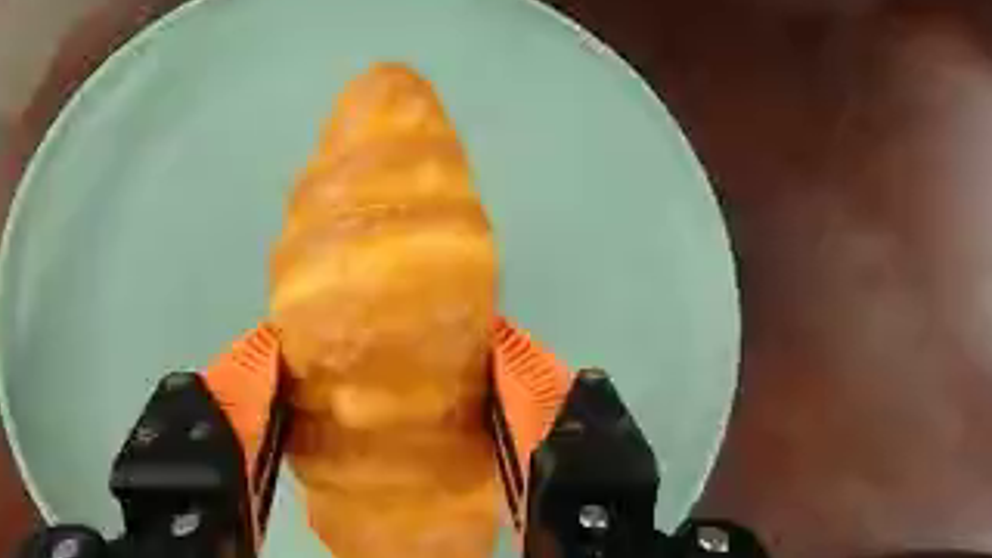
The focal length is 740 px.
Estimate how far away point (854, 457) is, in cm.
26.6
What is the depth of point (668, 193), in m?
0.277
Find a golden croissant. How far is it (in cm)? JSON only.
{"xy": [389, 268], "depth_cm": 16.9}
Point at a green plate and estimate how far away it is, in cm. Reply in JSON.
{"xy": [153, 190], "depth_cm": 27.8}
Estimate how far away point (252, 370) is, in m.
0.170
